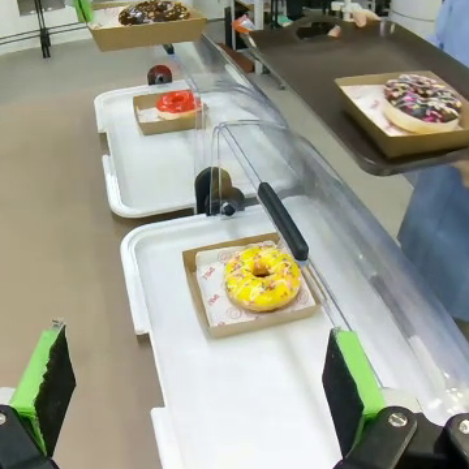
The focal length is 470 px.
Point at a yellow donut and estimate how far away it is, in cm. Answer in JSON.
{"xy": [261, 276], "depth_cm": 56.3}
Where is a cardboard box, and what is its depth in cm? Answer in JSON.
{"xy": [111, 35], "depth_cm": 57.3}
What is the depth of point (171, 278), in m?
0.600
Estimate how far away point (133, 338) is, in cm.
53.7
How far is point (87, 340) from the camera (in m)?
0.538
